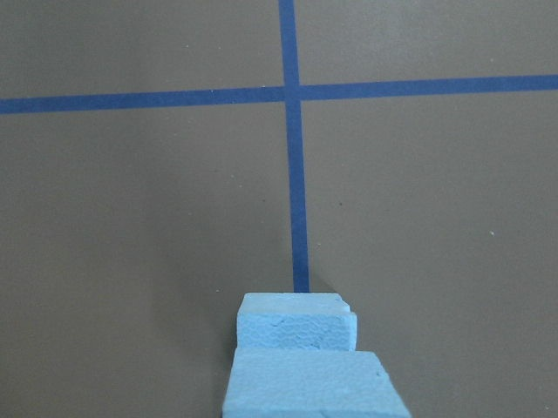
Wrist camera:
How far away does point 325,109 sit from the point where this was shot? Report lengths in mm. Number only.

261

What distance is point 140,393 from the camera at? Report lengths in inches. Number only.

10.1

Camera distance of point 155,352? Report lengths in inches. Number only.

10.1

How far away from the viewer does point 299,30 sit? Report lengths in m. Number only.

0.262

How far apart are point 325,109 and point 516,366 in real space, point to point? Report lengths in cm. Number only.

20.3

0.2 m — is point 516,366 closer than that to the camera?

no

